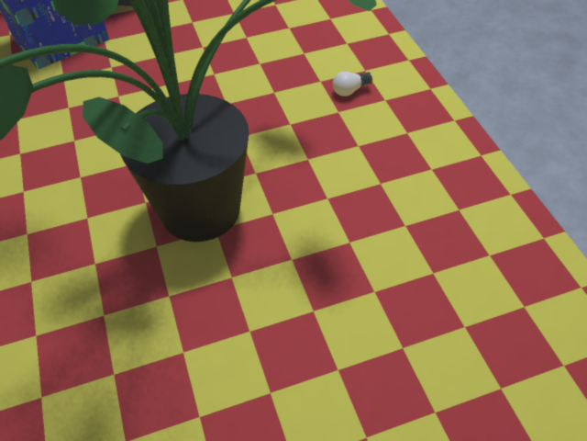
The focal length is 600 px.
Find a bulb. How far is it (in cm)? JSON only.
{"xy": [350, 82], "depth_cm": 55.0}
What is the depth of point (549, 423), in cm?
37.2
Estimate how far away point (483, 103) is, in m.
1.464
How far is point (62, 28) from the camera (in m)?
0.589
